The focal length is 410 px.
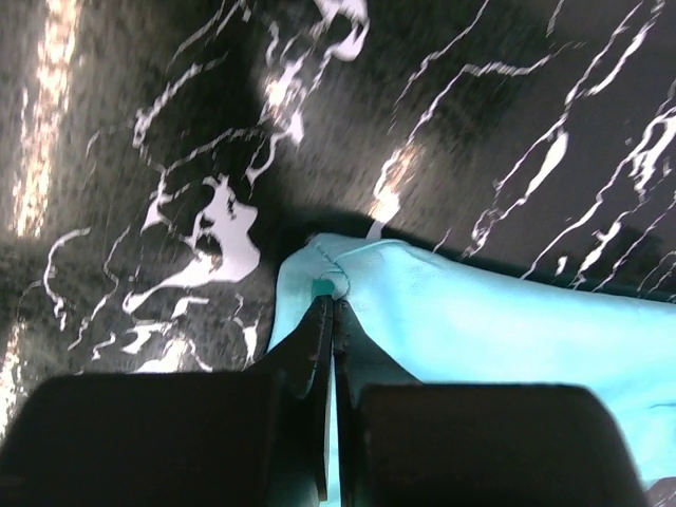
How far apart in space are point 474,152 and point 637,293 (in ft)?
0.558

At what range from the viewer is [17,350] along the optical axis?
135 millimetres

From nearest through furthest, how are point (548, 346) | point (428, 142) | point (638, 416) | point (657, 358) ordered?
1. point (428, 142)
2. point (548, 346)
3. point (657, 358)
4. point (638, 416)

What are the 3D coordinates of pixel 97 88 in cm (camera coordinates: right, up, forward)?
(-6.1, 4.3, 10.3)

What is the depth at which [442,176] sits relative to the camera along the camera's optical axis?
151 mm

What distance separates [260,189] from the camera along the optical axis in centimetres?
13.1

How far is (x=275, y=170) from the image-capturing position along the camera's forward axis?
13.0cm

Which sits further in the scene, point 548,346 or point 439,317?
point 548,346

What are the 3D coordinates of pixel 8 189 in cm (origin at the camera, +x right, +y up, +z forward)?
(-8.8, 1.8, 10.9)

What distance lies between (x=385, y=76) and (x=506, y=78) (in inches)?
1.77

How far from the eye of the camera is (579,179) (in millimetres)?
175

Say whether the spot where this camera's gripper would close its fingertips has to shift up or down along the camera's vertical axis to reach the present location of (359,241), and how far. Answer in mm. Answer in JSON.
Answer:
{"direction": "up", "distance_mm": 25}

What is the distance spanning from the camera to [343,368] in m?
0.085

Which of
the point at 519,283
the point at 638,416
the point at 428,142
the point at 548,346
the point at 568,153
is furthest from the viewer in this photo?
the point at 638,416

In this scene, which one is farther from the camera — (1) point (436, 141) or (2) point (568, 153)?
(2) point (568, 153)

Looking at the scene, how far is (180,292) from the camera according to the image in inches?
5.63

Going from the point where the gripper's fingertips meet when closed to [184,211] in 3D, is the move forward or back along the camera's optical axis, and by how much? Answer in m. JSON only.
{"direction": "back", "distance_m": 0.022}

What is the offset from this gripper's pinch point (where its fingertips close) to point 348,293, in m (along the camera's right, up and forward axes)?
(0.005, 0.006, 0.007)

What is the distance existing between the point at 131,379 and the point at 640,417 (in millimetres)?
435

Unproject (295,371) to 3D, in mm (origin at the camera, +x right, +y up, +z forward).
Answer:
(-9, -23, 82)

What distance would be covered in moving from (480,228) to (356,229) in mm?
56

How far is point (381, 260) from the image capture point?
159 millimetres

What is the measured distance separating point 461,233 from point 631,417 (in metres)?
0.294

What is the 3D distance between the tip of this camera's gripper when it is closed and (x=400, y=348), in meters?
0.055

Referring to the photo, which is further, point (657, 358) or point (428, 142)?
point (657, 358)

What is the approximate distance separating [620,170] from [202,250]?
0.588 feet

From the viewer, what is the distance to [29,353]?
0.138 metres
